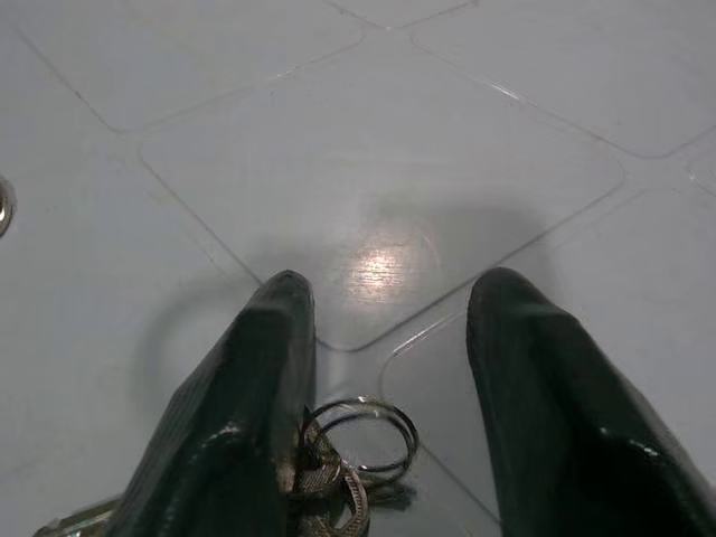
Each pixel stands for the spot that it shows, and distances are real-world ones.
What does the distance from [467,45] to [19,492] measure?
0.19 m

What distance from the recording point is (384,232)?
120mm

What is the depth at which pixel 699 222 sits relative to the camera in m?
0.12

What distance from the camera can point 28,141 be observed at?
147mm

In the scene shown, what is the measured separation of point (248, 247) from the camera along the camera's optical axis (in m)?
0.12

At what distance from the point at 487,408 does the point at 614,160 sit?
0.300ft

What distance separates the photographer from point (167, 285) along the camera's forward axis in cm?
11.2

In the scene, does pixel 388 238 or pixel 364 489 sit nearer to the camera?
pixel 364 489

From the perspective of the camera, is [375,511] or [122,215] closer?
[375,511]

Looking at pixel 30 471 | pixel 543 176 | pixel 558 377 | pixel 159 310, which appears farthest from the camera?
pixel 543 176

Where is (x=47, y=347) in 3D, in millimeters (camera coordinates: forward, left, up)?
(103, 69, -18)

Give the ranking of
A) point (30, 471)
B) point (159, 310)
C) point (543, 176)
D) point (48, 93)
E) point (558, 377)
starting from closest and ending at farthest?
point (558, 377), point (30, 471), point (159, 310), point (543, 176), point (48, 93)

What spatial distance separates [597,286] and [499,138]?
5.7 cm

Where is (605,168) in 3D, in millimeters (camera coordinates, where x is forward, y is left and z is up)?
(132, -74, 29)

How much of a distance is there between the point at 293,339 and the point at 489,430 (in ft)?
0.14

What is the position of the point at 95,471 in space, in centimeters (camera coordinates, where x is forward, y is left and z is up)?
(8.6, 4.9, -3.9)

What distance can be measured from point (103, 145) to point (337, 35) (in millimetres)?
97

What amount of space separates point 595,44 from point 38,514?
21.6cm

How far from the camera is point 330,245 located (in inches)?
4.63

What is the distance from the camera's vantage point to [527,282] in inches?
4.19

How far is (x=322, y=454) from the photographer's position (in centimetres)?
8.7

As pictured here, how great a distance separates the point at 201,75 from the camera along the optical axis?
16.6 centimetres

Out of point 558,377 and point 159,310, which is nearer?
point 558,377
